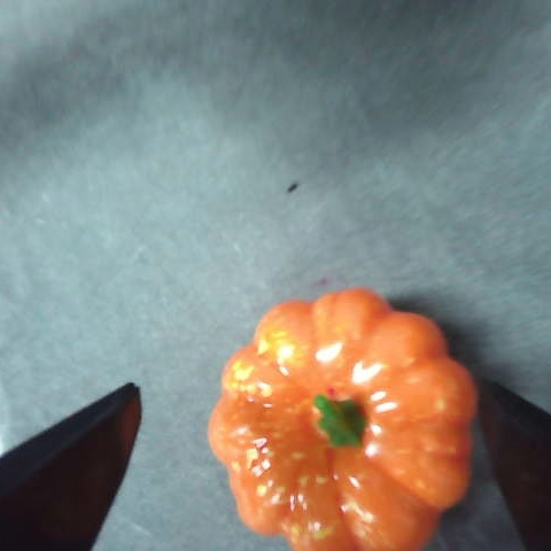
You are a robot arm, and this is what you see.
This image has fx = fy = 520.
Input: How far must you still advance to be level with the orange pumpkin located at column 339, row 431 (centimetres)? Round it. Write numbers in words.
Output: One centimetre.
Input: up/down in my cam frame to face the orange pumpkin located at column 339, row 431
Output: Down.
